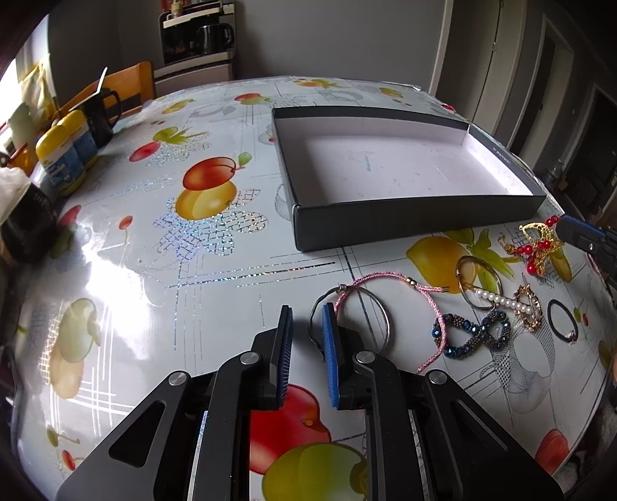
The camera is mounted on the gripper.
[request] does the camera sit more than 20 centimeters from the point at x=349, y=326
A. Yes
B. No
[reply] B. No
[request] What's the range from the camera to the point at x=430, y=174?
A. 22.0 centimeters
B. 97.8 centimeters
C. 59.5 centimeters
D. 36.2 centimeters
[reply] A. 22.0 centimeters
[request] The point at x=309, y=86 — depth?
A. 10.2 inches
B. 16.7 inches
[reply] B. 16.7 inches
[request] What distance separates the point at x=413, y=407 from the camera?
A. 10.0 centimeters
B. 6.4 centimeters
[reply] B. 6.4 centimeters
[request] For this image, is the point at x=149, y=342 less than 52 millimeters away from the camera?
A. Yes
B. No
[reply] B. No
